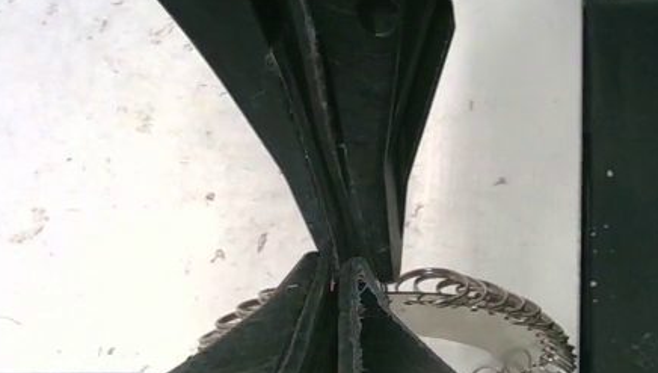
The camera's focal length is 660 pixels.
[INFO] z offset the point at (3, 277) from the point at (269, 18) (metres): 0.242
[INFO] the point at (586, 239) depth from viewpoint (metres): 0.298
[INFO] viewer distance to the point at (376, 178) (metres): 0.150
